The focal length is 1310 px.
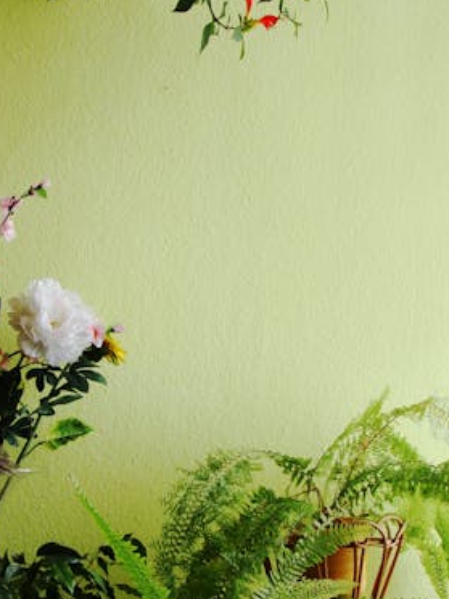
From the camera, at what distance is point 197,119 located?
2.68 metres

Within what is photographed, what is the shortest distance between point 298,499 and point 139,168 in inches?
28.8

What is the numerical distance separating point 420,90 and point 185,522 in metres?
1.12

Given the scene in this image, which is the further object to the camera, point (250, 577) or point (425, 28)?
point (425, 28)

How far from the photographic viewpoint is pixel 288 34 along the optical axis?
2.76 meters

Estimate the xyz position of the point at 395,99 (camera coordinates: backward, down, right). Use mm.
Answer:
(-2846, -429, 365)

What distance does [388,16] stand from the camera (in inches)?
112

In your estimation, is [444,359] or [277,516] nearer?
[277,516]

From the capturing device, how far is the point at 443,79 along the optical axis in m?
2.89

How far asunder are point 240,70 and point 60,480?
0.91 meters

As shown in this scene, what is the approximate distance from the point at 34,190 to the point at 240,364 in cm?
55

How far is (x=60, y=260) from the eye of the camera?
2.55m

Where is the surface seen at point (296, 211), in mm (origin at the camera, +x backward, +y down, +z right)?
(-2754, -183, 151)

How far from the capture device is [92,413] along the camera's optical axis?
2566 mm

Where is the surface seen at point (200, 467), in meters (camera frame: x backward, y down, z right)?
(-2.41, 0.31, -0.04)

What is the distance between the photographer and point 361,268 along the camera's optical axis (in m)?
2.80

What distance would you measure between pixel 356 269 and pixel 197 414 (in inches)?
18.5

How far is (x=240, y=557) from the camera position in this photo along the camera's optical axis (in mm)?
2187

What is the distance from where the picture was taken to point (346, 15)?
281 cm

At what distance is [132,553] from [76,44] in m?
1.06
